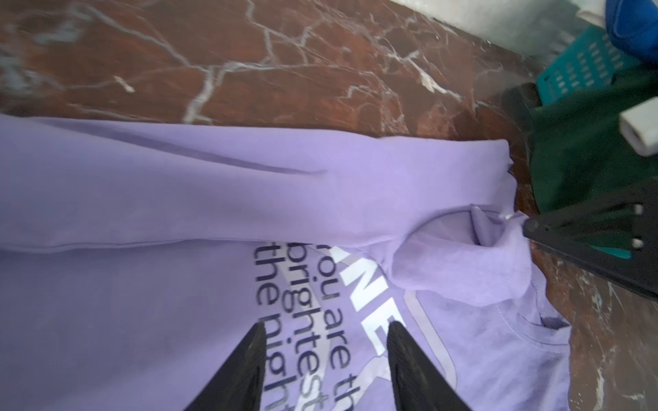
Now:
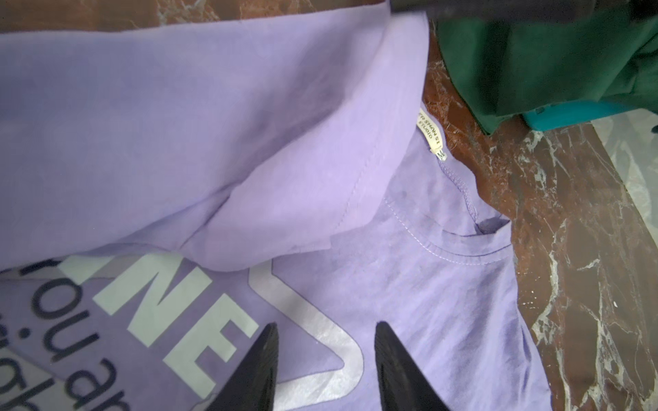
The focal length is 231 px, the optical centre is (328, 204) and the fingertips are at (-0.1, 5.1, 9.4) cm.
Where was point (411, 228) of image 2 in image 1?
[497, 301]
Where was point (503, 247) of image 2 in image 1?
[562, 344]
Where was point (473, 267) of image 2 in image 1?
[536, 350]
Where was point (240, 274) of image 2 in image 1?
[400, 290]
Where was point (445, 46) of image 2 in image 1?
[535, 176]
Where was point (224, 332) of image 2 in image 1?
[388, 321]
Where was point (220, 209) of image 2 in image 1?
[402, 247]
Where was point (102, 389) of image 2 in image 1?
[336, 324]
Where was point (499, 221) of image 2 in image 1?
[560, 322]
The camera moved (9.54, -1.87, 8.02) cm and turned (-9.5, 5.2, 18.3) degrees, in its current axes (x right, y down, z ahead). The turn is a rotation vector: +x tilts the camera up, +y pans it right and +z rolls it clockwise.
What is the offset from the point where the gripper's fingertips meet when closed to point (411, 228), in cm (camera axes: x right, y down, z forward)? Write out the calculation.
In image 1: (497, 301)
Lens distortion: small
Corrected for the turn = (497, 301) rotated by (9.5, -5.2, -18.3) degrees = (476, 206)
Disparity in x = 476 - 411 = 65 px
Pixels from centre = 476 - 328 = 148 px
Depth = (focal length * move right - pixels from centre * move ahead) / disparity = (231 * 9.54 - 148 * 8.02) / 65 = (2203.74 - 1186.96) / 65 = 1016.78 / 65 = 15.6 cm
Right of the camera = (x - centre x) * depth / focal length = (411 - 328) * 15.6 / 231 = 5.6 cm
Down from the camera = (y - centre y) * depth / focal length = (228 - 204) * 15.6 / 231 = 1.6 cm
From the fingertips = (right, down, depth) - fingertips = (5.6, 1.6, 15.6) - (-0.1, 5.1, 9.4) = (5.7, -3.5, 6.2) cm
Between the fingers? no
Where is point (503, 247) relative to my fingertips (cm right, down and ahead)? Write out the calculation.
In image 1: (562, 344)
Lens distortion: small
Corrected for the turn = (562, 344) rotated by (9.5, -5.2, -18.3) degrees = (534, 223)
Disparity in x = 534 - 503 = 31 px
Pixels from centre = 534 - 328 = 206 px
Depth = (focal length * move right - pixels from centre * move ahead) / disparity = (231 * 9.54 - 206 * 8.02) / 31 = (2203.74 - 1652.12) / 31 = 551.62 / 31 = 17.8 cm
Right of the camera ~ 13.5 cm
Down from the camera ~ 3.1 cm
From the fingertips = (right, down, depth) - fingertips = (13.5, 3.1, 17.8) - (-0.1, 5.1, 9.4) = (13.6, -2.0, 8.4) cm
Between the fingers? no
